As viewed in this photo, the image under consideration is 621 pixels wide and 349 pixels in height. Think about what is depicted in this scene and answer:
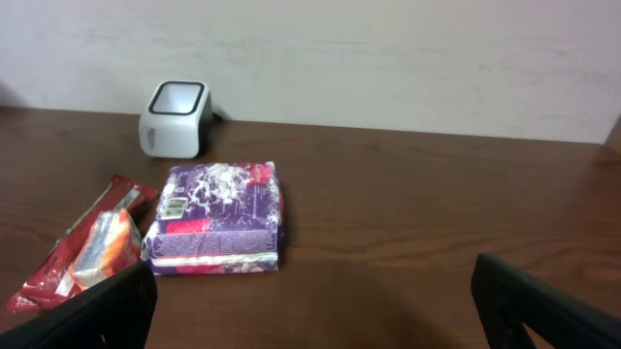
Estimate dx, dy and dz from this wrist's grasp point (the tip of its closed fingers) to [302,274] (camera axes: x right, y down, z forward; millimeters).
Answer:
(-5, 62, 206)

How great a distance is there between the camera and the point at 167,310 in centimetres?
26.1

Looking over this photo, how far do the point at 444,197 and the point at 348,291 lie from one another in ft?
0.70

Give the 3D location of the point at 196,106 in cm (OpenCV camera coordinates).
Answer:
(-16.8, -10.2, 47.6)

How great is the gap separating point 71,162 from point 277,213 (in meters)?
0.36

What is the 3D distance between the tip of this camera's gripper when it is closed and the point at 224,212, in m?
0.20

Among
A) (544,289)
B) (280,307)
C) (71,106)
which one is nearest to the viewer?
(544,289)

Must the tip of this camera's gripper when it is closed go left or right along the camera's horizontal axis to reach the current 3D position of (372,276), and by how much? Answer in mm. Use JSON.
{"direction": "right", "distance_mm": 62}

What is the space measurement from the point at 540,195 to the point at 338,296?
13.69 inches

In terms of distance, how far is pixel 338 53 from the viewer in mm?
541

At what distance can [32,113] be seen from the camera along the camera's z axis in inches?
23.52

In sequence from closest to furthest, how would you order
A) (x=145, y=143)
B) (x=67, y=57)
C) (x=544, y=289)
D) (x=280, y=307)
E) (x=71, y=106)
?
(x=544, y=289), (x=280, y=307), (x=145, y=143), (x=67, y=57), (x=71, y=106)

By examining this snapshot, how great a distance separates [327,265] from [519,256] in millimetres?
208

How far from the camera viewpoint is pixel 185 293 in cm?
27.7

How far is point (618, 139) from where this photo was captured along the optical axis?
57.3cm

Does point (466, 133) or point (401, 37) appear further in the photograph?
point (466, 133)

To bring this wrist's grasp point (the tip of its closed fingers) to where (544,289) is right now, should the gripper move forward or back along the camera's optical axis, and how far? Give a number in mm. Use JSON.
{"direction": "back", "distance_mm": 24}

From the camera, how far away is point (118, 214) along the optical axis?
27.6 centimetres

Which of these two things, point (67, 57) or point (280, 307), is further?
point (67, 57)

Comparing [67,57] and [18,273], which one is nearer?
[18,273]

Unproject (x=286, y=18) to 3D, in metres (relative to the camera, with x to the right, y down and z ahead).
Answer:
(-0.035, -0.255, 0.518)

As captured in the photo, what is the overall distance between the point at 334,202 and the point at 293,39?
30.1cm

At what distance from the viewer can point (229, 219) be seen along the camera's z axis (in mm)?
279

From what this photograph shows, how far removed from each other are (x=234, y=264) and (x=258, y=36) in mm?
402

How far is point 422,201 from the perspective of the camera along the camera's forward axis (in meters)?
0.41

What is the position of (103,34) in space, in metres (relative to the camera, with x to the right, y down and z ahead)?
(-0.358, -0.243, 0.546)

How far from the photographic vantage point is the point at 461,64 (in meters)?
0.54
